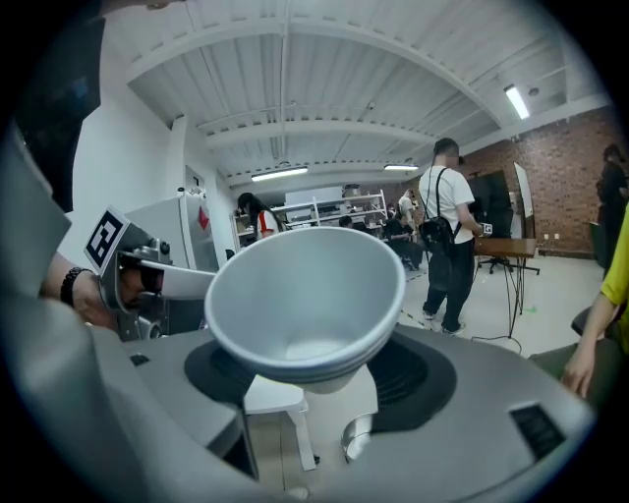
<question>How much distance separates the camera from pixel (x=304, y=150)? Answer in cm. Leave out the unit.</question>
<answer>288.7</answer>
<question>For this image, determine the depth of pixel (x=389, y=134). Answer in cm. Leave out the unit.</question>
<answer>223.5</answer>
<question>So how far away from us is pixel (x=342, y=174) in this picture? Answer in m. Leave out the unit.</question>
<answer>4.087</answer>
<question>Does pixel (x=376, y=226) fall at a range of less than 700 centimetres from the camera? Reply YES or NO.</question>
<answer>YES</answer>
